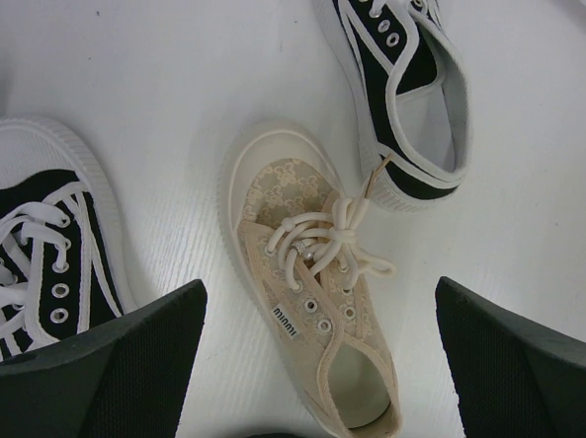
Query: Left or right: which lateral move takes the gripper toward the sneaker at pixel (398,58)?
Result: right
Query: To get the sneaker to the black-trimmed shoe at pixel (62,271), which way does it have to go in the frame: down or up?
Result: down
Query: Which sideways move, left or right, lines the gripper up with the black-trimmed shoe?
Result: left
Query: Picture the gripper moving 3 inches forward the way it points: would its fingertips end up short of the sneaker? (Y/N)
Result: Y
